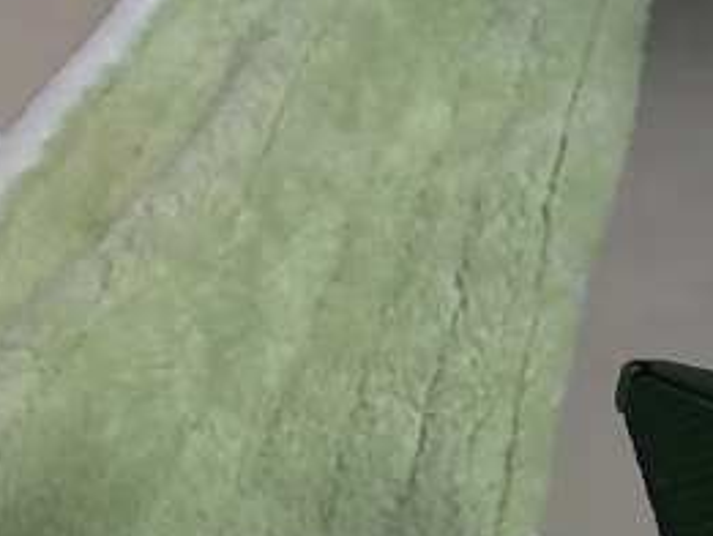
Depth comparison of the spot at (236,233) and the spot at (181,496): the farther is the spot at (236,233).
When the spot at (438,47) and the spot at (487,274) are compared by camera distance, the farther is the spot at (438,47).
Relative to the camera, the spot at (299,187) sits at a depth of 207 millimeters.
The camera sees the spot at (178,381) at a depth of 165 millimeters.
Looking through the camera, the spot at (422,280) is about 201 millimeters away.
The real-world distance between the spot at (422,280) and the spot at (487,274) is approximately 13 millimeters.
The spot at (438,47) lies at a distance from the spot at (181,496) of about 137 millimeters.
